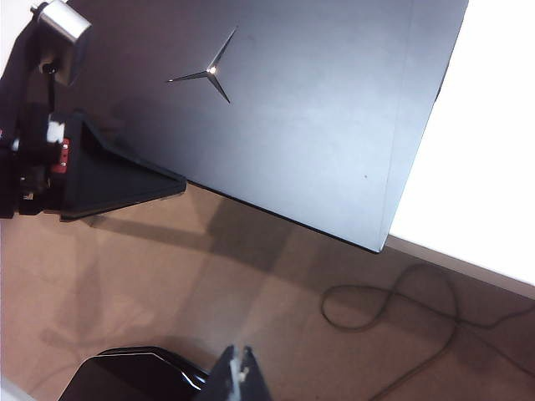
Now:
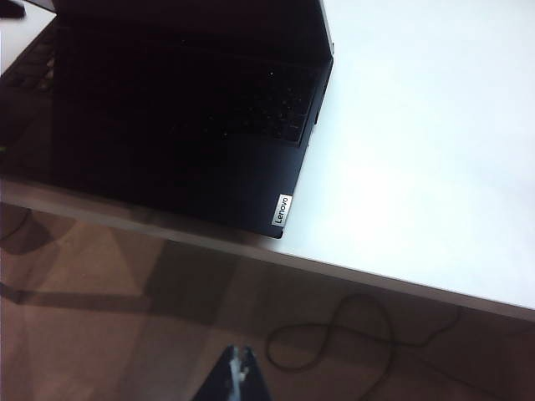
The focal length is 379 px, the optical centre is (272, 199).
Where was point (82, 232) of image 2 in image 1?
hidden
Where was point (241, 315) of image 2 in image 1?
[299, 267]
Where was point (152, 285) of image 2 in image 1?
[215, 225]
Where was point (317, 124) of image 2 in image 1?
[443, 77]
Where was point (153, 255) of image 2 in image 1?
[218, 196]
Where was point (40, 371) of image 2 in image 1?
[108, 291]
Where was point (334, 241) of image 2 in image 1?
[455, 227]
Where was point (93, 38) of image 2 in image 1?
out of view
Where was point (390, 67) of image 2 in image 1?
out of view
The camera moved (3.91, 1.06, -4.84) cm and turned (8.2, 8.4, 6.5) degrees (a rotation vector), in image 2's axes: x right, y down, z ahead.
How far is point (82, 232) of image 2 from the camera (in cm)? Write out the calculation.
In image 1: hidden, so can't triangulate
Depth by eye ≈ 118.8 cm
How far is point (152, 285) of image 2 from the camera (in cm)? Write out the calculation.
In image 1: (215, 225)
Lens distortion: small
Corrected for the turn = (215, 225) rotated by (-8.2, -8.4, -6.5) degrees = (161, 292)
Shift in x = 161 − 152 = 9 px, too small to triangulate
Depth by eye ≈ 109.4 cm
